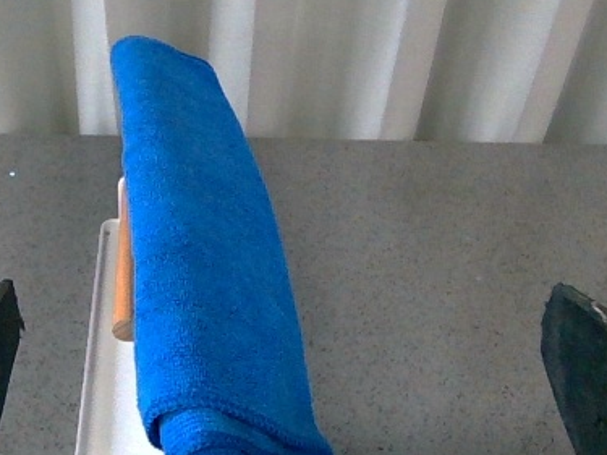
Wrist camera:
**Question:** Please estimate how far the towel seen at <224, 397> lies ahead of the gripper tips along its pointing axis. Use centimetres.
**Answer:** 10.2 centimetres

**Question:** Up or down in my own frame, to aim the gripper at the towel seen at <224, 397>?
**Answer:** down

